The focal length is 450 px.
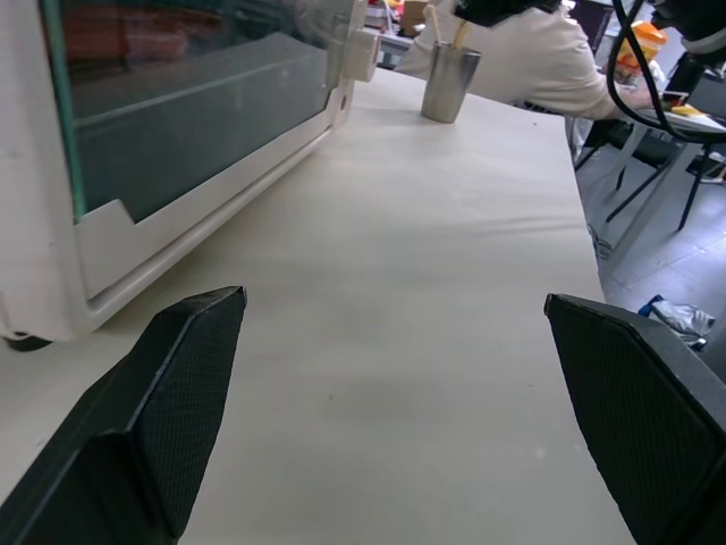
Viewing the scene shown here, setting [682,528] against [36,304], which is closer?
[682,528]

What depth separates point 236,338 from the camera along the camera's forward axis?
0.096m

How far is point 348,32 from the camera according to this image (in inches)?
13.58

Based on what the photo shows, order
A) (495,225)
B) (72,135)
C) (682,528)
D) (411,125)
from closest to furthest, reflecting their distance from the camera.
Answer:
(682,528) → (72,135) → (495,225) → (411,125)

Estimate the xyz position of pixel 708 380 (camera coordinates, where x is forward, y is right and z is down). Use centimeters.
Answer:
(6.4, 5.1, 1.6)

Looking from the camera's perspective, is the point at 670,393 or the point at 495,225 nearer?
the point at 670,393

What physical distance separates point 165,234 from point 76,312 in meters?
0.052

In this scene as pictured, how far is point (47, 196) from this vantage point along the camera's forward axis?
12.4cm

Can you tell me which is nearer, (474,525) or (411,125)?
(474,525)

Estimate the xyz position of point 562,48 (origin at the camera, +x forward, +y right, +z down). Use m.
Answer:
(1.018, 0.465, -0.530)

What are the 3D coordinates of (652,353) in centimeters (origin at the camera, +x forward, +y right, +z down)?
(6.8, 4.5, 1.2)

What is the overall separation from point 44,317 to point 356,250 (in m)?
0.168

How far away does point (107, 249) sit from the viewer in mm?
159

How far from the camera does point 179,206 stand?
0.196 metres

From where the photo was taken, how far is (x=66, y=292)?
0.476 feet

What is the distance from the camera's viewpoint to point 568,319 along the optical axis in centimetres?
9.4

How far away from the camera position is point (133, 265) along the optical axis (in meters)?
0.177

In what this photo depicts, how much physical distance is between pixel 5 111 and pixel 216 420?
9.6 cm

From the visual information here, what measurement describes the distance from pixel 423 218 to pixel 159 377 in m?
0.283

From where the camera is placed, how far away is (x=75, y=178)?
13.6 cm

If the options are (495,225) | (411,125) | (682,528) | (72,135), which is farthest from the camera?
(411,125)

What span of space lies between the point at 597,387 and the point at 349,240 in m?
0.216

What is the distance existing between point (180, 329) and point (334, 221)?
23.4cm
